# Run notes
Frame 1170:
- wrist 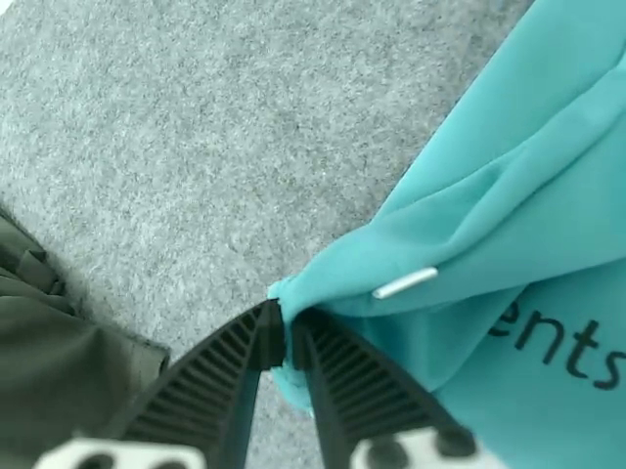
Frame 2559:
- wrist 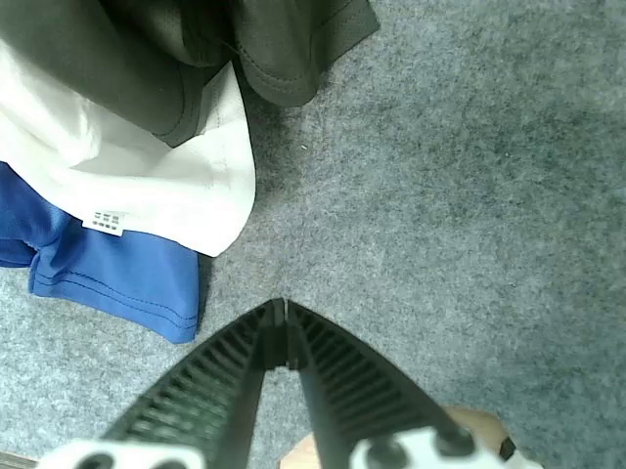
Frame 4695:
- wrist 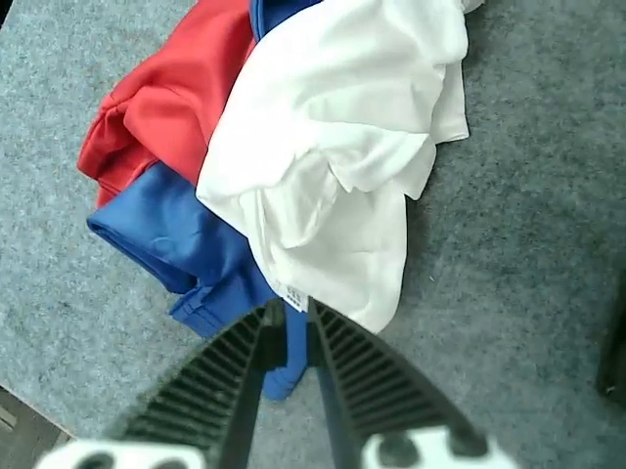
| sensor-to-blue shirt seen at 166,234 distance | 25 cm |
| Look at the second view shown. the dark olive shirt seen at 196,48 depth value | 16 cm |
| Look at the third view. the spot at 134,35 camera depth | 33 cm |
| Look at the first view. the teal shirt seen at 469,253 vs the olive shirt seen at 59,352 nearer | the teal shirt |
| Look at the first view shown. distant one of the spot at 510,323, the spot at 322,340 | the spot at 510,323 |
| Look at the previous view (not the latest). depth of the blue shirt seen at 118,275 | 25 cm |
